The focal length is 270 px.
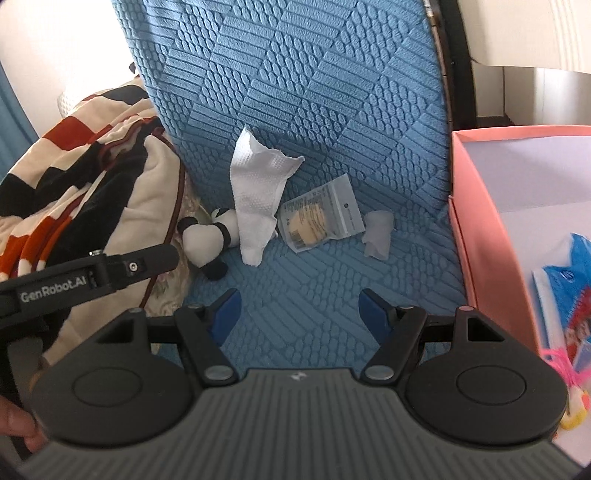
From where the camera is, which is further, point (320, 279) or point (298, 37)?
point (320, 279)

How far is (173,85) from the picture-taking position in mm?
291

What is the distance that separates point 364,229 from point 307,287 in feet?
0.322

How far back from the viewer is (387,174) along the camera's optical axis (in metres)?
0.315

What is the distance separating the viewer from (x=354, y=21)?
7.98 inches

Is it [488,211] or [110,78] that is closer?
[488,211]

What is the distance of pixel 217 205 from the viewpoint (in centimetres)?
40.4

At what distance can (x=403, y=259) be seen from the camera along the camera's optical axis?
28.8 centimetres

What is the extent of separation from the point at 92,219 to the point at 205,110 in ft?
0.657

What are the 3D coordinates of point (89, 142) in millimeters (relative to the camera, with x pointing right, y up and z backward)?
(-448, 185, -430)

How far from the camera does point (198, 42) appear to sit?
25.0 centimetres

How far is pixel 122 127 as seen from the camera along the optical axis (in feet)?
1.193

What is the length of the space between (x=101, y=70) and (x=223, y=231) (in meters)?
1.501

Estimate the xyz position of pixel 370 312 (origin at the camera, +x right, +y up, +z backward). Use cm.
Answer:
(3.0, -3.6, -11.3)

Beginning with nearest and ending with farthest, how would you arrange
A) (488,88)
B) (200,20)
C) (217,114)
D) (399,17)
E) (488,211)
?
(488,211) → (399,17) → (200,20) → (217,114) → (488,88)

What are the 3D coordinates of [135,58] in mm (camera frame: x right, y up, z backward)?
(-222, 229, -263)

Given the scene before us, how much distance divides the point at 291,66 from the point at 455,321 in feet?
0.906

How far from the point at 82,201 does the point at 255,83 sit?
0.971ft

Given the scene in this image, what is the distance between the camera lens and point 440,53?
19.8 centimetres

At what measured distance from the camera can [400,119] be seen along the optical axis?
262 millimetres

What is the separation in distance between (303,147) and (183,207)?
0.190m

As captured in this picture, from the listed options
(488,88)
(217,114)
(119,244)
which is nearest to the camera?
(119,244)
